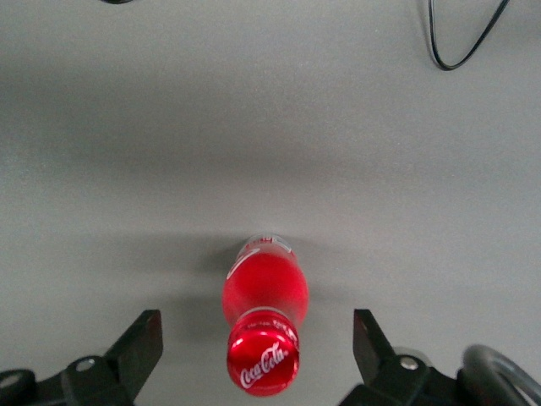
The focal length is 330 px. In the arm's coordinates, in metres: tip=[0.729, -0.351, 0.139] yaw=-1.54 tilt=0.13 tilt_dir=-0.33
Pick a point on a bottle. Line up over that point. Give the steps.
Bottle: at (262, 326)
Where the gripper would land: (253, 315)
Offset right in the image ≈ 0.004 m
Offset up in the image ≈ 0.010 m (measured in the arm's xy plane; from this camera angle, the point appears below the landing spot)
Image right, in the arm's axes = (cos(yaw), sin(yaw)) = (cos(-1.54), sin(-1.54)) = (0.031, -1.000)
Image up, in the arm's axes = (-sin(yaw), cos(yaw)) = (1.000, 0.031)
Move = offset right * image right + offset up * image up = 0.004 * (0.031, -1.000) + 0.010 * (1.000, 0.031) = (0.010, -0.004) m
Goal = tip + move = (0.729, -0.351) + (0.010, -0.004) = (0.739, -0.355) m
Distance to move = sqrt(0.010^2 + (-0.004)^2) = 0.011 m
Lined up already (within 0.02 m)? 0.011 < 0.02, so yes
